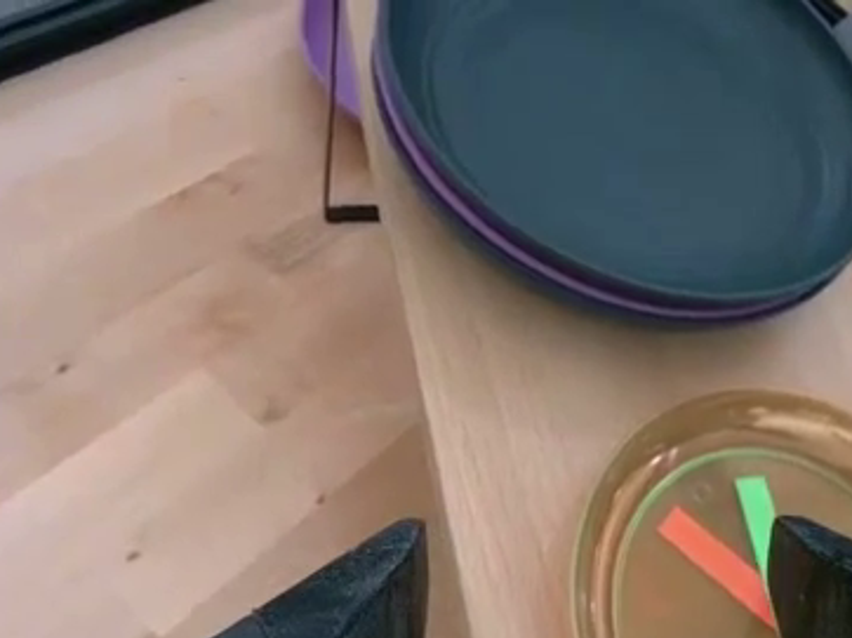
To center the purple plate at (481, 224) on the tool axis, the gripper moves 28 mm to the left and 34 mm up.
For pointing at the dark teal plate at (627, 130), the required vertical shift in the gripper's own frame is up.
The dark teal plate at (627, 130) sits 222 mm from the gripper's fingertips.
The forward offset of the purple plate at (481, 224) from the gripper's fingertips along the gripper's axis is 152 mm.
